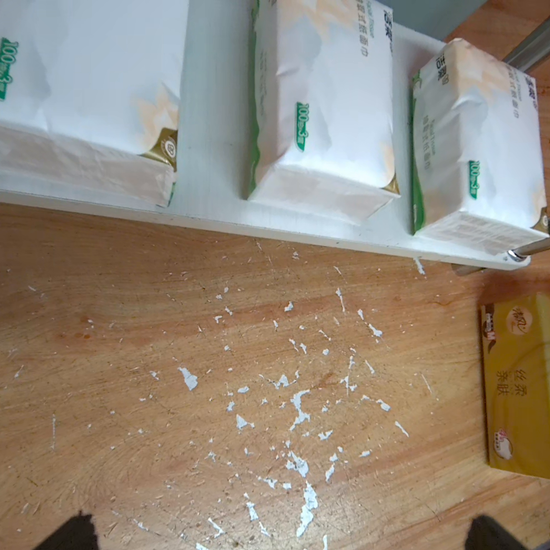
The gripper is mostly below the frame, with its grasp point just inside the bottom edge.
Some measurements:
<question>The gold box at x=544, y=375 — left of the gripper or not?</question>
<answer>no</answer>
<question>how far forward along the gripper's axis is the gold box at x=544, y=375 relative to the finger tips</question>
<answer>approx. 0.22 m</answer>
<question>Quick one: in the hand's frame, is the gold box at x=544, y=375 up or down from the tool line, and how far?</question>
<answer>0.10 m down</answer>
